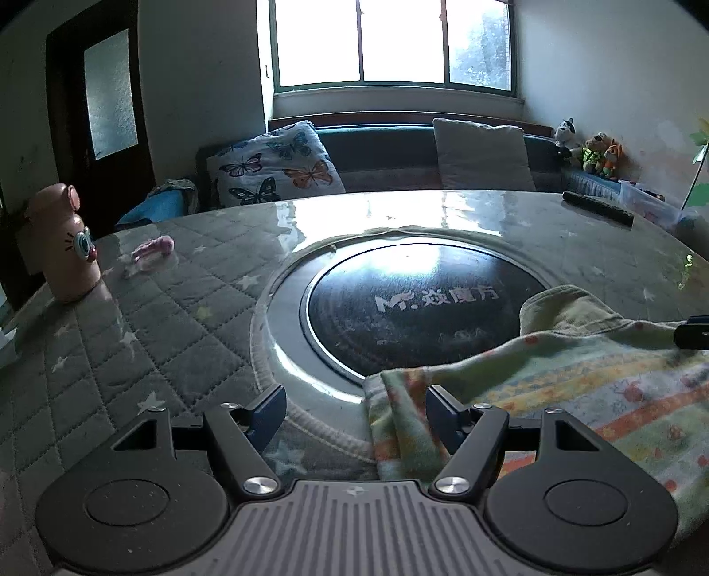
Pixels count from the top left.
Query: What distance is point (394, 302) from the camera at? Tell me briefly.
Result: Around 0.283 meters.
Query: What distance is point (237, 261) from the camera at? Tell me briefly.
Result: Around 0.359 meters.
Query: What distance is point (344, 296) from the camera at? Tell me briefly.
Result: Around 0.295 meters.
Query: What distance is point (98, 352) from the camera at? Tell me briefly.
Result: Around 0.232 meters.
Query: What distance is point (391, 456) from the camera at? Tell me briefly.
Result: Around 0.150 meters.
